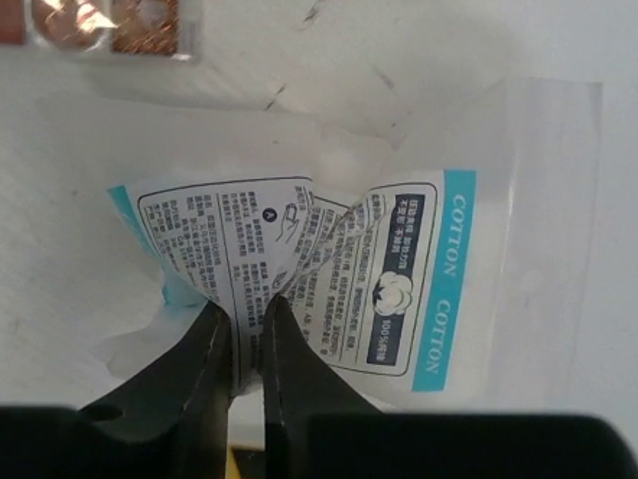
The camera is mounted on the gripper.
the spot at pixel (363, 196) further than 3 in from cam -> Yes.
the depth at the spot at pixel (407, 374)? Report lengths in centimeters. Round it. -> Approx. 15 cm.
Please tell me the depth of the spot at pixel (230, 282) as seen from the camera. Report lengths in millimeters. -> Approx. 131 mm.
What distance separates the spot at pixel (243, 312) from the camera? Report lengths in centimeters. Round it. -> Approx. 13 cm.
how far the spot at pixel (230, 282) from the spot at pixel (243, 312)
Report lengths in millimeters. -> Approx. 8 mm.
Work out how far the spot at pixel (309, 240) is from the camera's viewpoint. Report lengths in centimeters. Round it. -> Approx. 14 cm.
